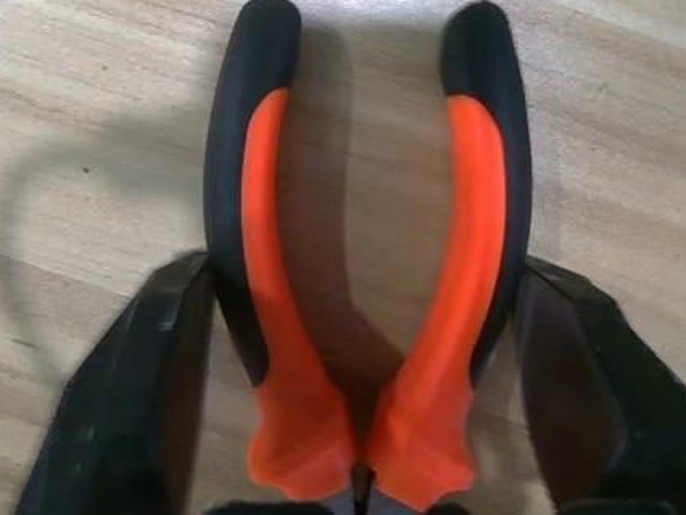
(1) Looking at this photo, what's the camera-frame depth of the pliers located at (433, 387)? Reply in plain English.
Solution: In camera coordinates, the pliers located at (433, 387) have a depth of 11.1 centimeters.
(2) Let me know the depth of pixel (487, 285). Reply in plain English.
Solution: The distance from the camera to pixel (487, 285) is 11.1 centimeters.
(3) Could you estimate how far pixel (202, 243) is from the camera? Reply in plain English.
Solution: The camera is separated from pixel (202, 243) by 12.5 centimeters.
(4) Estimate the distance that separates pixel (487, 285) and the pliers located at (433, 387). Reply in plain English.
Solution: In the real scene, pixel (487, 285) and the pliers located at (433, 387) are separated by 2.0 centimeters, point to point.
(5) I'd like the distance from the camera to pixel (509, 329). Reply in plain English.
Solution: The image puts pixel (509, 329) at a depth of 12.9 centimeters.
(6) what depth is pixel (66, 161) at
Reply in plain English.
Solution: Along the camera's viewing axis, pixel (66, 161) is 12.2 centimeters out.
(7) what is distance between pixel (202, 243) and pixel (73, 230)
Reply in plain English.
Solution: Taking depth into account, pixel (202, 243) and pixel (73, 230) are 2.6 centimeters apart.
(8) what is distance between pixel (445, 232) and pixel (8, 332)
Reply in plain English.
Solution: The straight-line distance between pixel (445, 232) and pixel (8, 332) is 9.1 centimeters.
